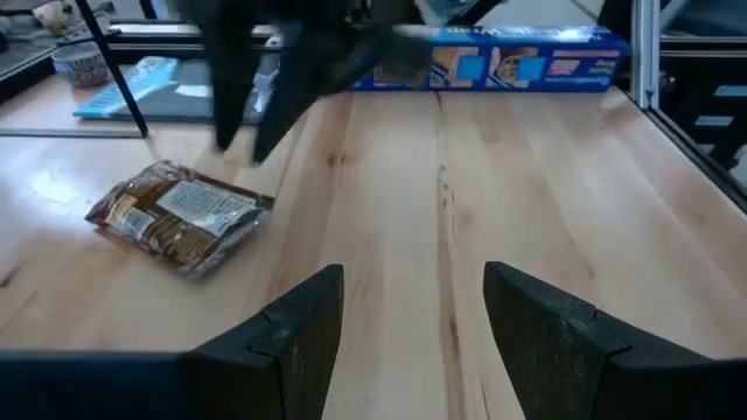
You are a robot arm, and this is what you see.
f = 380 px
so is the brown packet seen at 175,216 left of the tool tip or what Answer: yes
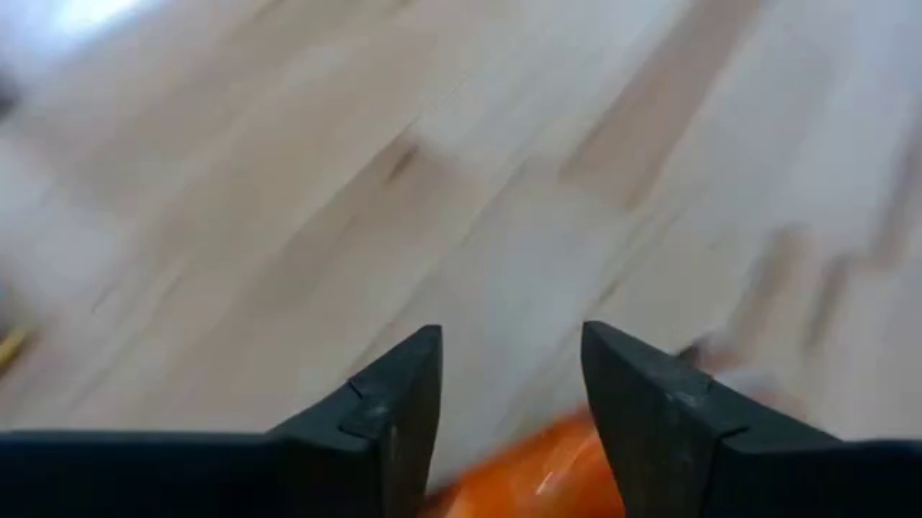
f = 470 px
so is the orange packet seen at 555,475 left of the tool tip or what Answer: no
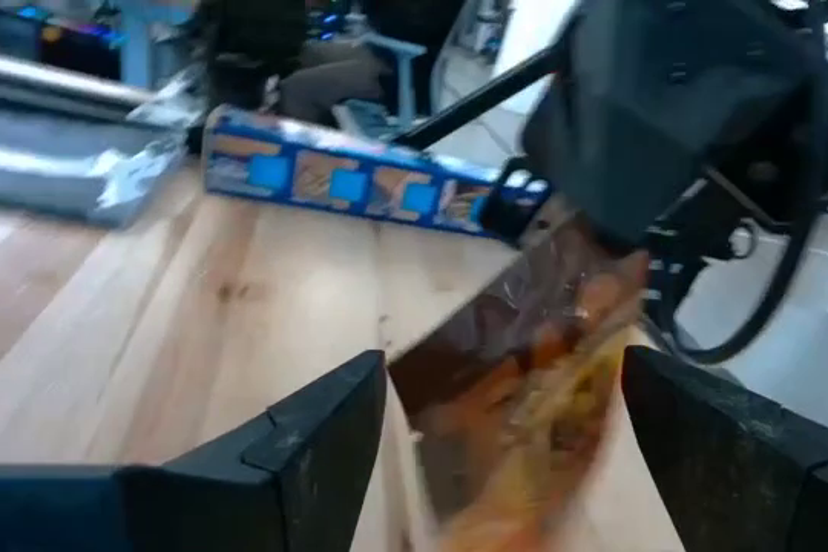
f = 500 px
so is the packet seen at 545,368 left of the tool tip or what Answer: no
